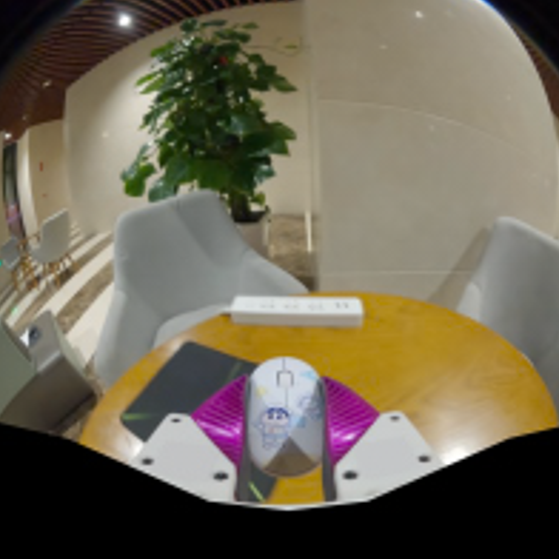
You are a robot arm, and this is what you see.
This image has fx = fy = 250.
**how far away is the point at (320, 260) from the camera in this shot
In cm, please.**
~92.3 centimetres

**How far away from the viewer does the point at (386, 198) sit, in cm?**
~76.3 centimetres

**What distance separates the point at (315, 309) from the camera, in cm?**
~42.9 centimetres

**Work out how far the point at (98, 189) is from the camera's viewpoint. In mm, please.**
~3424 millimetres

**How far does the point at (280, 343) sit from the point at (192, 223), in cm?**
~74.0 centimetres

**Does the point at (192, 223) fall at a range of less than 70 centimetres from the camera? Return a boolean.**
False

